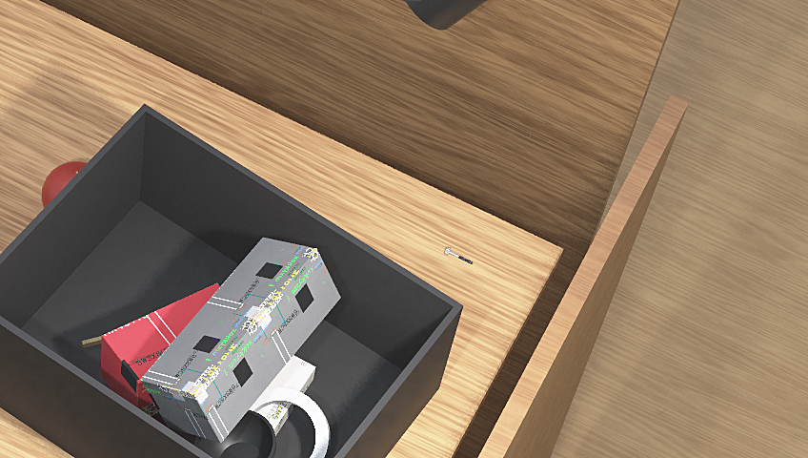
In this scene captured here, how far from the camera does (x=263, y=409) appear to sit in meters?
2.455

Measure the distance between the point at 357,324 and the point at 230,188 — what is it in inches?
7.90

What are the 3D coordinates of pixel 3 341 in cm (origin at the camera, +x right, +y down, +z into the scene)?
(-39.4, 11.0, 233.2)

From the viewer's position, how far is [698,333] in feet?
11.782

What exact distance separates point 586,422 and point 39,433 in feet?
4.022

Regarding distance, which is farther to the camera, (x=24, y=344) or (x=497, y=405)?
(x=497, y=405)

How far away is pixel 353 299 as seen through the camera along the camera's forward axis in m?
2.492

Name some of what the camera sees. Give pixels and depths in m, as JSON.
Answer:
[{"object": "box", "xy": [241, 339], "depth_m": 2.313}]

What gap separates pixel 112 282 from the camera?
2546 mm

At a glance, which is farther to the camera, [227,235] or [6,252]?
[227,235]

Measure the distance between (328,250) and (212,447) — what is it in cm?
23.5

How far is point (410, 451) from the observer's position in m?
2.485

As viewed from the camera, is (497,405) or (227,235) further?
(497,405)

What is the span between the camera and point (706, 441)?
3490 millimetres

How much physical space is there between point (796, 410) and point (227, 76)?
110.3cm

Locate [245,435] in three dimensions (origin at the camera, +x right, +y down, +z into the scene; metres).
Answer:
(-0.162, 0.210, 2.418)

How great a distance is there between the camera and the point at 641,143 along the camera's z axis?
3773mm

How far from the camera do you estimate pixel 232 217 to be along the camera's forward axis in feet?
8.262
